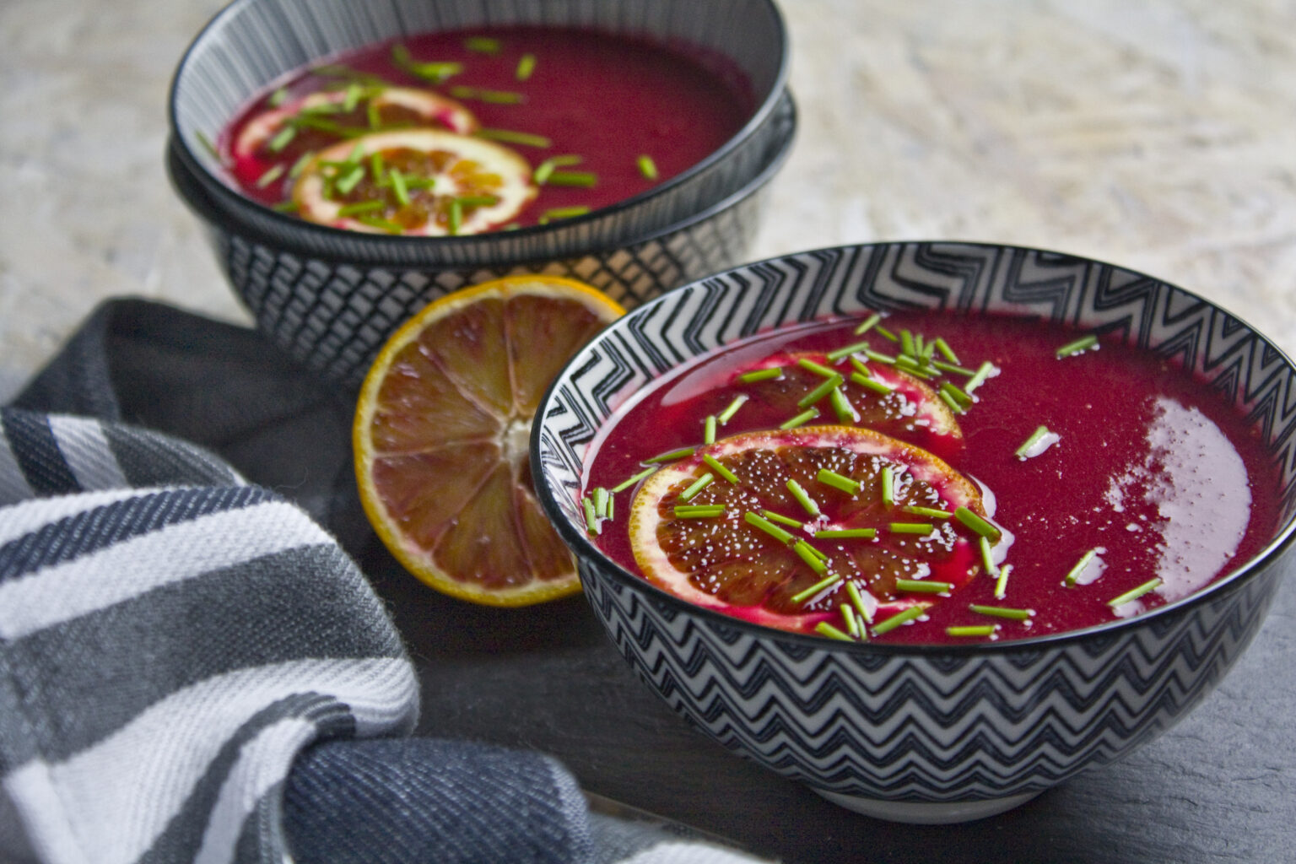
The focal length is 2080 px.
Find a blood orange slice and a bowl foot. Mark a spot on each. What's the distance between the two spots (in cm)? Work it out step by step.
Blood orange slice: pixel (807, 527), depth ≈ 36.3 cm
Bowl foot: pixel (927, 810), depth ≈ 36.7 cm
Difference across the image ≈ 5.4 cm
Depth difference = 36.7 - 36.3 = 0.4 cm
Total distance = sqrt(difference across the image^2 + depth difference^2) = sqrt(5.4^2 + 0.4^2) = 5.4 cm
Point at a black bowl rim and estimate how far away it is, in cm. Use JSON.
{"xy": [263, 240], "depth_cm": 45.8}
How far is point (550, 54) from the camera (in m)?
0.562
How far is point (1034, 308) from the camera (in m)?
0.412
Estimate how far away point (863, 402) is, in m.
0.394
